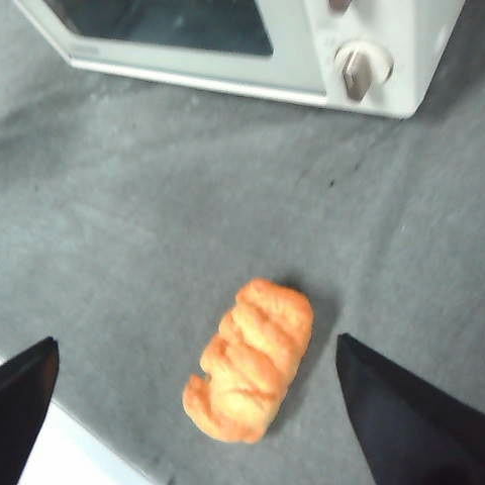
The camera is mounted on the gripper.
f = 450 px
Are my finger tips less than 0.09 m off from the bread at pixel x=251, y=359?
no
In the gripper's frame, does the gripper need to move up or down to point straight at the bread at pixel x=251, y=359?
down
